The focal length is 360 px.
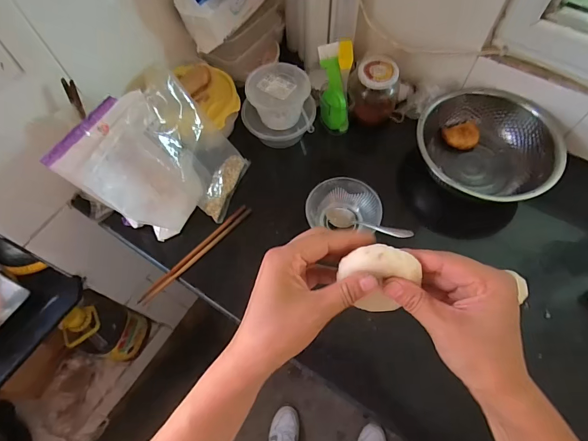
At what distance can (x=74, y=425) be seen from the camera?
1068 millimetres

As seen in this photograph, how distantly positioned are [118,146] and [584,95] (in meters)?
0.740

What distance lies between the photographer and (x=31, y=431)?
105.3cm

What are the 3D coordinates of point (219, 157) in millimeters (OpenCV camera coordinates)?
(-133, -113, 643)

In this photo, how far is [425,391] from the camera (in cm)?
49.9

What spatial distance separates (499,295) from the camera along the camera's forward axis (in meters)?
0.250

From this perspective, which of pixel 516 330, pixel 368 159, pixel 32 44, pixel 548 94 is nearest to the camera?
pixel 516 330

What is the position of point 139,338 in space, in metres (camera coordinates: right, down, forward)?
(-0.487, 0.372, 1.135)

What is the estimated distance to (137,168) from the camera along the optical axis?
1.781ft

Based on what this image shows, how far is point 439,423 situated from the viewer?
1.574 ft

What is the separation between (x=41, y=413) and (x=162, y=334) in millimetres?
381

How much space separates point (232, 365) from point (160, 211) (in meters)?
0.399

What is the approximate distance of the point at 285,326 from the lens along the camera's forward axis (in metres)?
0.258

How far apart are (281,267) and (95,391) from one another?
3.856 ft

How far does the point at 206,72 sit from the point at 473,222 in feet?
1.981

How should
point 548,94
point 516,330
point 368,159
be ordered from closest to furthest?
1. point 516,330
2. point 548,94
3. point 368,159

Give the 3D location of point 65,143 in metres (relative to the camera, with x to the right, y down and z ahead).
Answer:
(-0.299, -0.101, 0.471)

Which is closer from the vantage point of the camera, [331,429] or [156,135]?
[156,135]

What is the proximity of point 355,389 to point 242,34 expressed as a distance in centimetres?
63.5

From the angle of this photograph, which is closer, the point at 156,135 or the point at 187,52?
the point at 156,135

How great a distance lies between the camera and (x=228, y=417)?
269mm

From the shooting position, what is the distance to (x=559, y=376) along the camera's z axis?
1.716 ft

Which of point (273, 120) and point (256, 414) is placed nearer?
point (273, 120)
